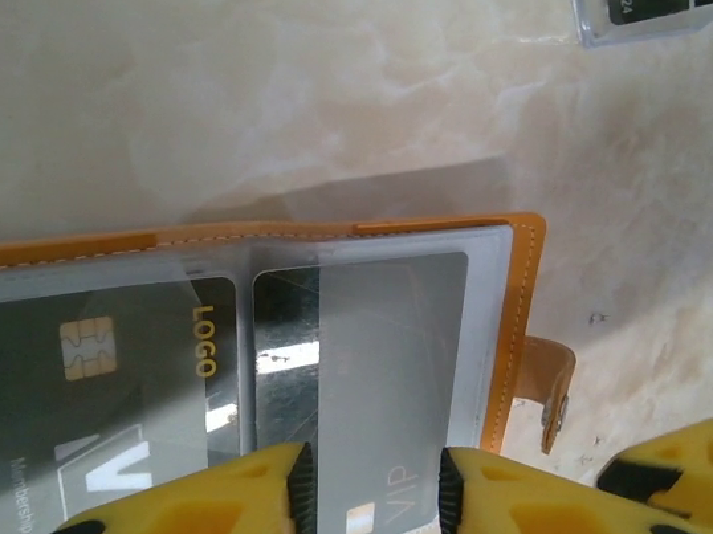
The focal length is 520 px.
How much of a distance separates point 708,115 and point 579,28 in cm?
10.1

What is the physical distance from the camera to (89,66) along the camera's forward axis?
0.092 metres

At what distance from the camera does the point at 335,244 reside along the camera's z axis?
0.113 m

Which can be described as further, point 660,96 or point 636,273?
point 636,273

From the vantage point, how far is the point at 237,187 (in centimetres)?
11.2

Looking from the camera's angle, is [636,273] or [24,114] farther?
[636,273]

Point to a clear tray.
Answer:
[647, 17]

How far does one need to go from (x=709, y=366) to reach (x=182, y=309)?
1.027ft

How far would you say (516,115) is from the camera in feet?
0.503

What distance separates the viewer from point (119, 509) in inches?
2.63

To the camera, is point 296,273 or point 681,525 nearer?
point 681,525

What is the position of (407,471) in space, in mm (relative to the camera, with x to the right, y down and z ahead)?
(14, 57, 144)

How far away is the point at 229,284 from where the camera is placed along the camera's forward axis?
10.4 centimetres

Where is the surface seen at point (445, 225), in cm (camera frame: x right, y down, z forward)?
(2.2, -1.0, 13.0)

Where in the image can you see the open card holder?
(526, 304)

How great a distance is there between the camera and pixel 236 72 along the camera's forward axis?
0.349ft

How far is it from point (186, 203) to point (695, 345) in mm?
282

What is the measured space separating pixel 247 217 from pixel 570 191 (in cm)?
11.6

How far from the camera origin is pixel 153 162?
0.102m
